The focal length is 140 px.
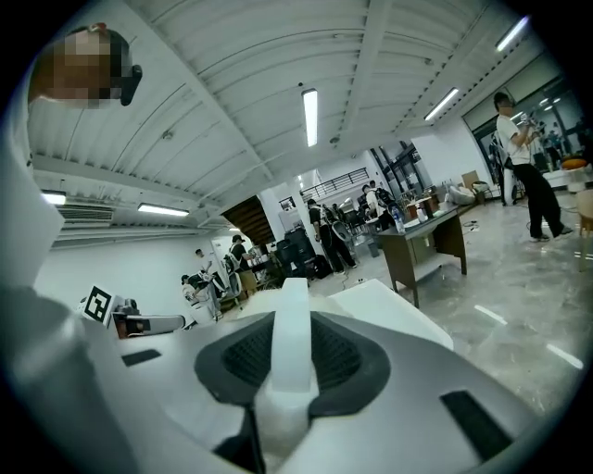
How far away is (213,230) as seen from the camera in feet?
14.53

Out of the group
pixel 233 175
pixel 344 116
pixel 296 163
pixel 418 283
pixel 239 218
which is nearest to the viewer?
pixel 418 283

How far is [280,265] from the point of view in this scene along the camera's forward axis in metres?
3.19

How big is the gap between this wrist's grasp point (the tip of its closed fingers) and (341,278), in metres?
2.68

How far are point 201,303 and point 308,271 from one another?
2.70 metres

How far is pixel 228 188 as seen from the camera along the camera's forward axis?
3.07 metres

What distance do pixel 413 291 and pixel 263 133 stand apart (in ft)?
9.50

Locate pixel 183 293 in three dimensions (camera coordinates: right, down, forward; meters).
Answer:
(-2.768, 1.228, 2.770)

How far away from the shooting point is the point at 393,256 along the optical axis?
125.0 centimetres

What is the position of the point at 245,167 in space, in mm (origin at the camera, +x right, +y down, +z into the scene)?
(-1058, -1537, 2545)

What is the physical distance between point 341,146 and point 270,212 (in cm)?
261.2

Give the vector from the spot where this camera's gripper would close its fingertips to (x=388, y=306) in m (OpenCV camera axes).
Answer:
(0.500, 0.293, 0.533)

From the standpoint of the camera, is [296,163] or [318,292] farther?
[296,163]

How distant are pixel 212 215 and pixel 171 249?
1.44m

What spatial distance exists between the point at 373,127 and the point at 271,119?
2519 millimetres

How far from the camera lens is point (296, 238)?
3596 millimetres

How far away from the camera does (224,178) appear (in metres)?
2.58

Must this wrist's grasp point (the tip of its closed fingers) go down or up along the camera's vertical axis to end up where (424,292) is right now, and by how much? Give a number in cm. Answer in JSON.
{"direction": "down", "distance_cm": 46.4}

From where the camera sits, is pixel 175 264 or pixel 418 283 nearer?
pixel 418 283

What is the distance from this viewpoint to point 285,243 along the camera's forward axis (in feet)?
9.13

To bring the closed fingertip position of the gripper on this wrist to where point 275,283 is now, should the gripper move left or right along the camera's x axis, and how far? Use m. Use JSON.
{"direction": "left", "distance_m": 0.492}

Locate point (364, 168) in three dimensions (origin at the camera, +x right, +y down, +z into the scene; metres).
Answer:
(3.392, -3.776, 6.183)

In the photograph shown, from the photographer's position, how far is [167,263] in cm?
269.4

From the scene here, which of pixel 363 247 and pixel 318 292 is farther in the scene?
pixel 363 247

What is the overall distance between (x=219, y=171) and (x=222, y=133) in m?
0.89

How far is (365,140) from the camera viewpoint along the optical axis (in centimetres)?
296.8

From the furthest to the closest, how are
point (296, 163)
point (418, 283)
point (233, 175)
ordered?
point (296, 163) > point (233, 175) > point (418, 283)
